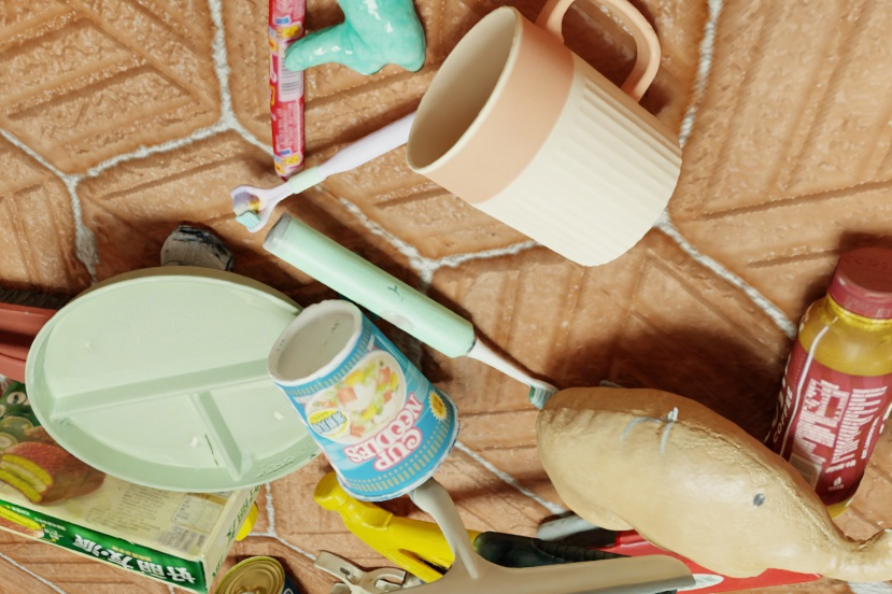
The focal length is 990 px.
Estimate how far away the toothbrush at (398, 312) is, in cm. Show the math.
Opposite edges: (271, 228), (552, 396)
Actual span across the line of sight ≈ 20.8 cm
Apparent span = √((552 - 271)² + (396 - 228)²) = 327 px
Distance = focal length × actual span / apparent span = 990 × 20.8 / 327 = 63.0 cm
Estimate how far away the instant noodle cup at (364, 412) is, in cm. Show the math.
Opposite edges: (283, 331), (432, 477)
Actual span across the line of sight ≈ 13.7 cm
Apparent span = √((432 - 283)² + (477 - 331)²) = 209 px
Distance = focal length × actual span / apparent span = 990 × 13.7 / 209 = 64.9 cm
